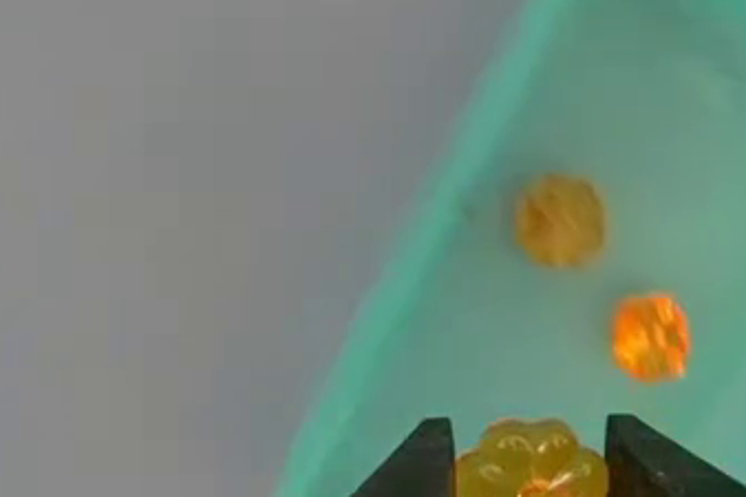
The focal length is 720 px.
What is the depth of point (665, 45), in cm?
17.8
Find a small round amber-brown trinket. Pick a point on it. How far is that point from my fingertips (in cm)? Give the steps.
Where the fingertips would meet: pixel (528, 466), depth: about 10.9 cm
Small round amber-brown trinket: pixel (561, 221), depth: about 17.6 cm
Forward = object depth - fingertip depth = 17.6 - 10.9 = 6.7 cm
Right of the fingertips: about 1.5 cm
Down from the fingertips: about -4.9 cm
Total distance = sqrt(forward^2 + right^2 + down^2) = sqrt(6.7^2 + 1.5^2 + (-4.9)^2) = 8.4 cm
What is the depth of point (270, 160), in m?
0.17
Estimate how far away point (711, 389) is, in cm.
21.0
